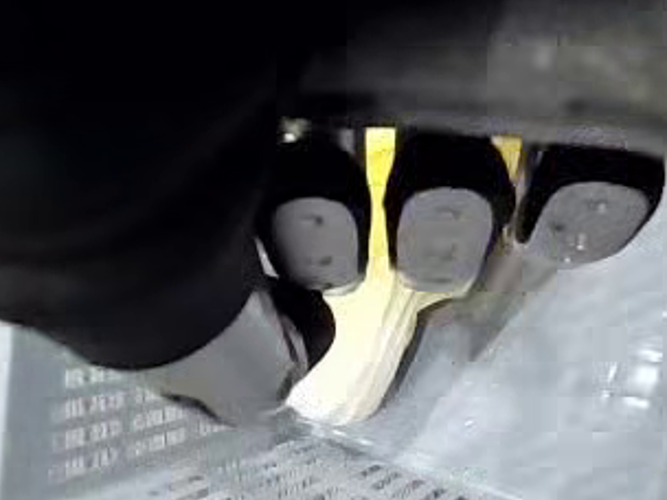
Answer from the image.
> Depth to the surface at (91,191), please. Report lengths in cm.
6.2 cm.
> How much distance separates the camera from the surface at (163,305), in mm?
It's 79 mm away.
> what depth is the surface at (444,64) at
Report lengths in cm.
Estimated at 6.6 cm.
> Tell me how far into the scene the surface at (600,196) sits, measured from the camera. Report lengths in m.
Roughly 0.099 m from the viewpoint.
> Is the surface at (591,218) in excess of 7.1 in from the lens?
No
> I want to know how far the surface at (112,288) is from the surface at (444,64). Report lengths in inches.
1.7 in or so.
